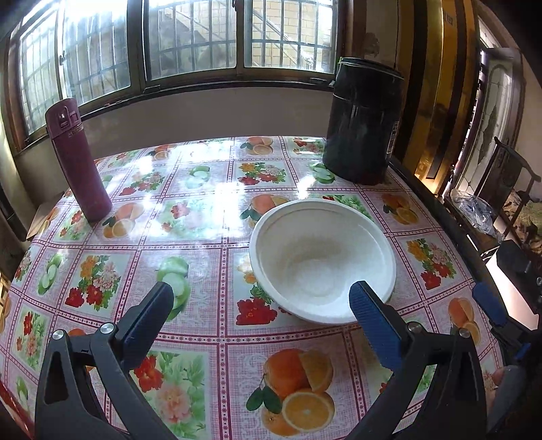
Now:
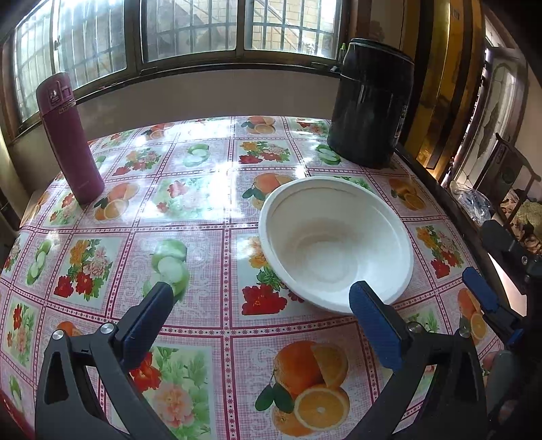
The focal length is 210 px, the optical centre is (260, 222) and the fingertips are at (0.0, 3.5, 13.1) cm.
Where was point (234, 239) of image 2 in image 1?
[230, 258]
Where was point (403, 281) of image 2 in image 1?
[384, 296]
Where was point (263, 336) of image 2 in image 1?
[254, 344]
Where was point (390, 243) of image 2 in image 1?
[375, 258]
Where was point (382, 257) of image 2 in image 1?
[367, 272]
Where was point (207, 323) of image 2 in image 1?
[205, 332]
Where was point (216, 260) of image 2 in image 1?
[214, 276]
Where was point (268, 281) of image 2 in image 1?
[260, 295]
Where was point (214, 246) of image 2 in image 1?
[213, 263]
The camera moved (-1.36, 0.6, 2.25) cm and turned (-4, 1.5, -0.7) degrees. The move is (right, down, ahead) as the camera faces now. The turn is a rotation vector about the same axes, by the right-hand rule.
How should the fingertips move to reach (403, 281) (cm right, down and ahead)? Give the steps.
In image 1: (384, 296)
Lens distortion: too large to triangulate
Depth ≈ 13.7 cm
Right of the camera ≈ 11.7 cm
Down from the camera ≈ 4.9 cm
From the fingertips = (right, down, depth) - fingertips = (11.7, 4.9, 13.7) - (0.0, 3.5, 13.1) = (11.7, 1.4, 0.6) cm
Would the fingertips close on that exact spot? no
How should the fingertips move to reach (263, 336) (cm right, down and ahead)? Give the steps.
In image 1: (254, 344)
Lens distortion: noticeable, but triangulation still works here
With the camera's turn undone = (254, 344) rotated by (4, -1.5, 0.7) degrees = (247, 325)
Parallax in x = 247 - 263 = -16 px
Pixels from centre = 247 - 260 = -13 px
Depth = (focal length · move right - pixels from centre · move ahead) / parallax = (210 · (-1.36) - (-13) · 2.25) / (-16) = (-285.6 - (-29.25)) / (-16) = -256.35 / (-16) = 16.0 cm
Right of the camera ≈ 0.3 cm
Down from the camera ≈ 9.8 cm
From the fingertips = (right, down, depth) - fingertips = (0.3, 9.8, 16.0) - (0.0, 3.5, 13.1) = (0.3, 6.3, 2.9) cm
Would the fingertips close on that exact spot? no
